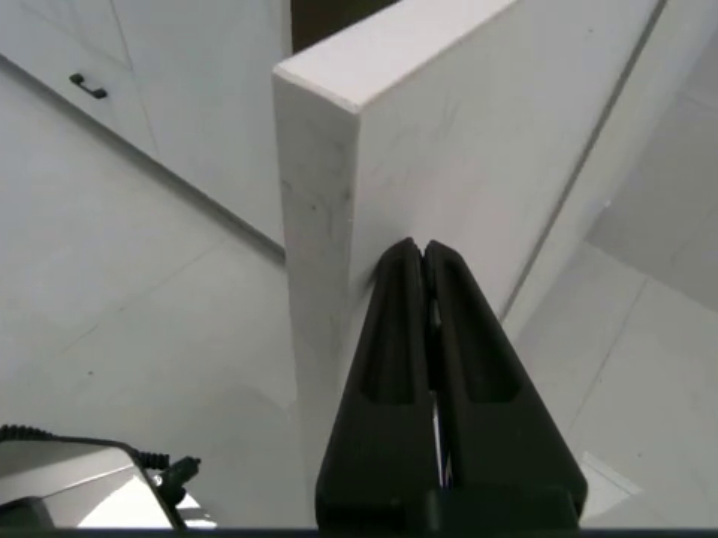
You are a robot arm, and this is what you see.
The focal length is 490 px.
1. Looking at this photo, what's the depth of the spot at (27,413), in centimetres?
80.8cm from the camera.
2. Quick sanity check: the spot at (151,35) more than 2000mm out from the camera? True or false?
false
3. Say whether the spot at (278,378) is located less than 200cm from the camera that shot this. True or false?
true
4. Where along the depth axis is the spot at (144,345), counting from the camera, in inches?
About 35.4in from the camera.
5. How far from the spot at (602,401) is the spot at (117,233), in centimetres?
About 103.1cm, straight-line.
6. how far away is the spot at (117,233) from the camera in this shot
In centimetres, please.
It's about 106.6cm away.
